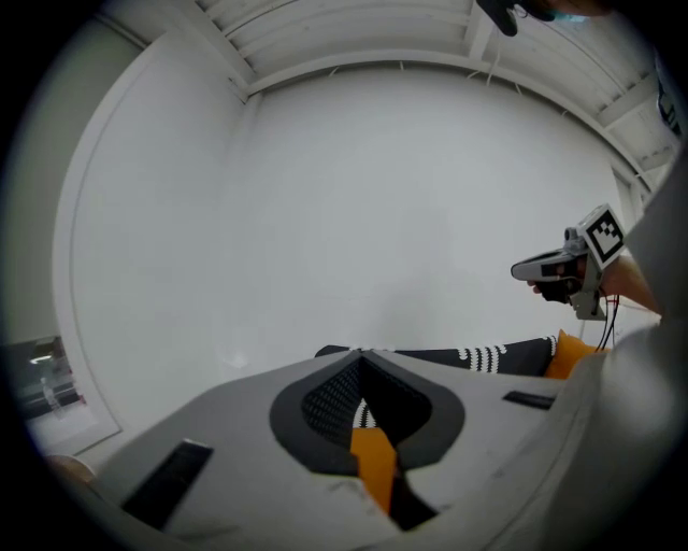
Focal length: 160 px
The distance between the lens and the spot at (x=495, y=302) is 677 mm.
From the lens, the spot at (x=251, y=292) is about 907 mm away.
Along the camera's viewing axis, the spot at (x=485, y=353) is 659 mm out.
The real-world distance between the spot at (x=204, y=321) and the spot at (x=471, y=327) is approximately 1614 mm.
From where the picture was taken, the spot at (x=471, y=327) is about 704 mm away.
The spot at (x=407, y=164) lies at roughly 747 mm from the camera.
